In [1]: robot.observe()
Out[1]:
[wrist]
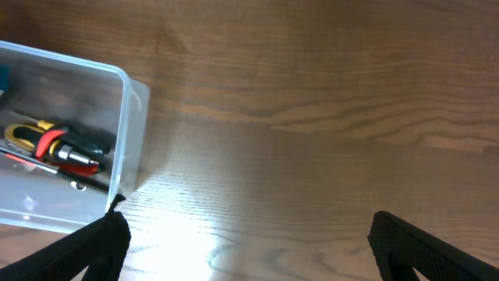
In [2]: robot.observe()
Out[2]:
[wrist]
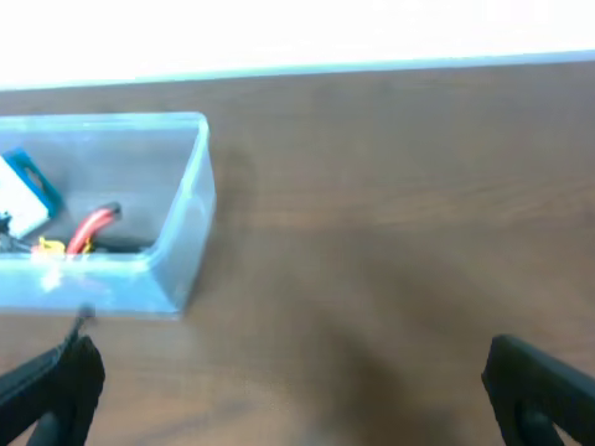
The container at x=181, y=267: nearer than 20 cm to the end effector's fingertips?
no
